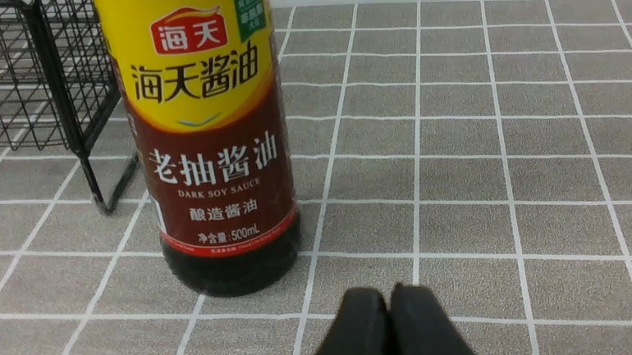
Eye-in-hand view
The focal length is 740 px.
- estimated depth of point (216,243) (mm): 319
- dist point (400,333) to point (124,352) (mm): 258
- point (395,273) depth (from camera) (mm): 352
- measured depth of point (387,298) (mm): 322
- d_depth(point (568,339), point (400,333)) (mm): 213
